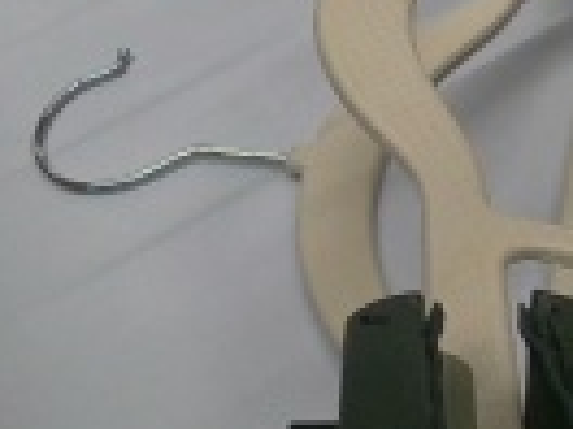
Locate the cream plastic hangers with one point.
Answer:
(484, 214)

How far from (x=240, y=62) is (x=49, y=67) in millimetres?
59

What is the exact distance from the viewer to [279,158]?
0.247m

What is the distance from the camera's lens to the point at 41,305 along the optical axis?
234mm

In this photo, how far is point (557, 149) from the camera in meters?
0.231

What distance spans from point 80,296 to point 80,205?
3.0 cm

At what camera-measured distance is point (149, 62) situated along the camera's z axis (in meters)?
0.285

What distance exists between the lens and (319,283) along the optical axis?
0.217 meters

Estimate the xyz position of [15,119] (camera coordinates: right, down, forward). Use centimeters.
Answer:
(-7.6, -2.6, 28.1)

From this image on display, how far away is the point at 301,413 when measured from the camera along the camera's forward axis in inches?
7.82

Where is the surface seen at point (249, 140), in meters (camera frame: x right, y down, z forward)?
(-0.009, -0.019, 0.256)

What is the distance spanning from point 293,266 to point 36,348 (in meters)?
0.063

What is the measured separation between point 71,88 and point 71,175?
3.3 centimetres

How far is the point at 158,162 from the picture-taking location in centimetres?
25.8

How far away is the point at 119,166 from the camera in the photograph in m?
0.259
